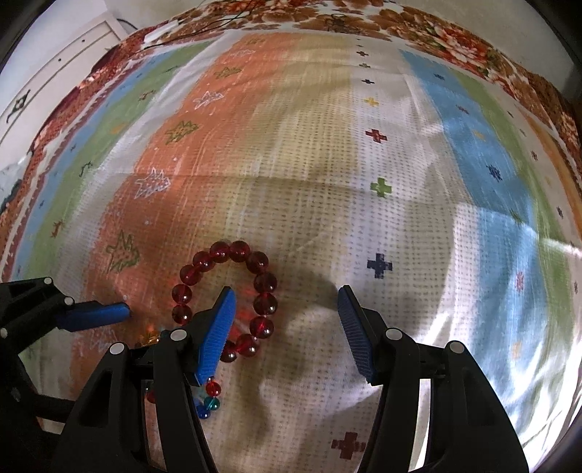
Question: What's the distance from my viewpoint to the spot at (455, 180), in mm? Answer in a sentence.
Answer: In this image, the depth of the spot at (455, 180) is roughly 149 millimetres.

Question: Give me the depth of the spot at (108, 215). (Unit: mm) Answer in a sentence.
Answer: The spot at (108, 215) is at a depth of 157 millimetres.

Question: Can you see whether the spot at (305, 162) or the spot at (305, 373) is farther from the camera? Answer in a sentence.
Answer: Of the spot at (305, 162) and the spot at (305, 373), the more distant from the viewpoint is the spot at (305, 162).

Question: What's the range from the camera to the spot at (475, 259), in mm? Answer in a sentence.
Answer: The spot at (475, 259) is at a depth of 120 millimetres.

